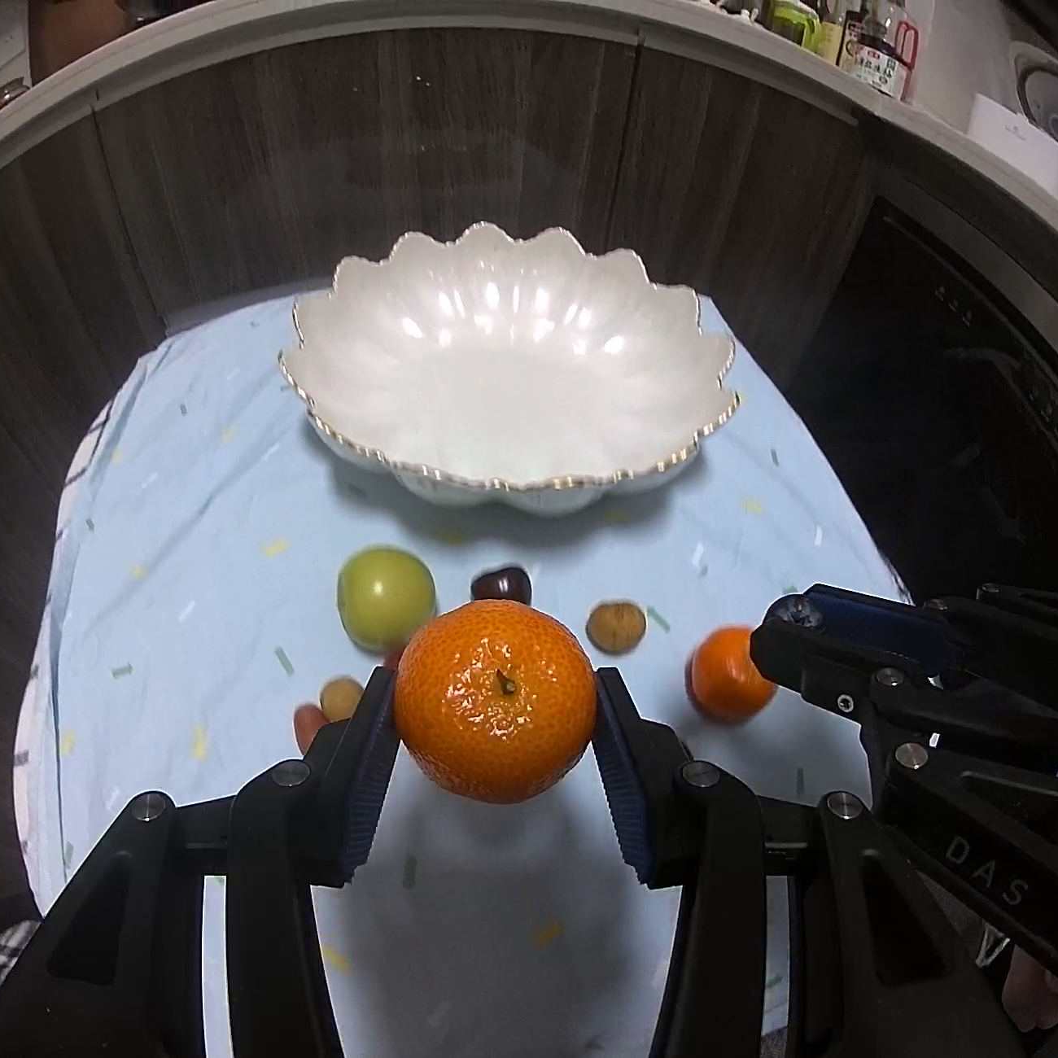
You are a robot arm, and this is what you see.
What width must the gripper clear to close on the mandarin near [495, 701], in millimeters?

roughly 45 millimeters

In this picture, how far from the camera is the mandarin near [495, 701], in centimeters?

Looks like 9.6 centimeters.

